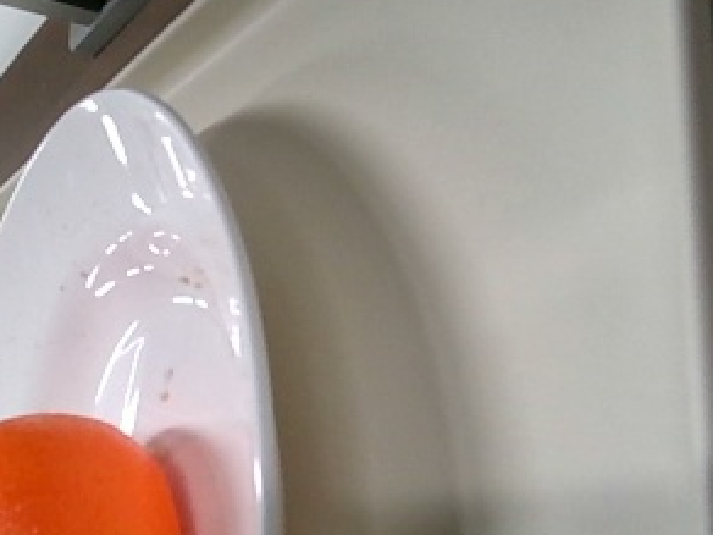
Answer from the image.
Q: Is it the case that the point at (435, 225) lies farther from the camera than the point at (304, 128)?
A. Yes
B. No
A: B. No
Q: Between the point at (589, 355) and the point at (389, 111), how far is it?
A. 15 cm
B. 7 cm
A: B. 7 cm
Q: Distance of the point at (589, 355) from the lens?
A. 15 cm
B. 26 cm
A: A. 15 cm
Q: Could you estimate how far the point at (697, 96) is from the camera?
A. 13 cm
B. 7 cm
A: A. 13 cm
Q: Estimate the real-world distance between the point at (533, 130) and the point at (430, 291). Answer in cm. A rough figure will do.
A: 4 cm.
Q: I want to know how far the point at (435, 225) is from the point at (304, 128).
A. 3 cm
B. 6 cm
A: B. 6 cm
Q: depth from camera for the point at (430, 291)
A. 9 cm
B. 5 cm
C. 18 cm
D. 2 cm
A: C. 18 cm
